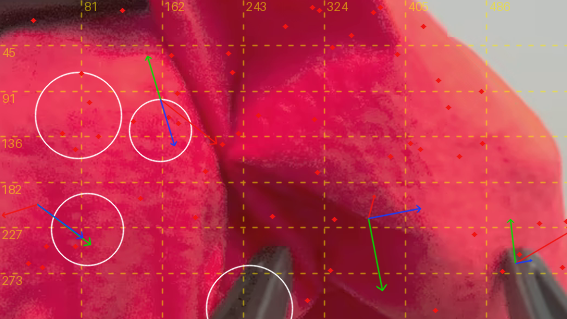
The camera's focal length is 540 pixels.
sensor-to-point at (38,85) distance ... 96 mm.
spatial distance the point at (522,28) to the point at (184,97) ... 577 mm.
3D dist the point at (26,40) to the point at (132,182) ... 30 mm.
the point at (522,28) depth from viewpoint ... 588 mm.
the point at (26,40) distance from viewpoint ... 100 mm.
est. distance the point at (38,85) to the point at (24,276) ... 31 mm.
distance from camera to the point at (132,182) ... 93 mm.
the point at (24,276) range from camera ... 88 mm.
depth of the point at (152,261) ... 93 mm.
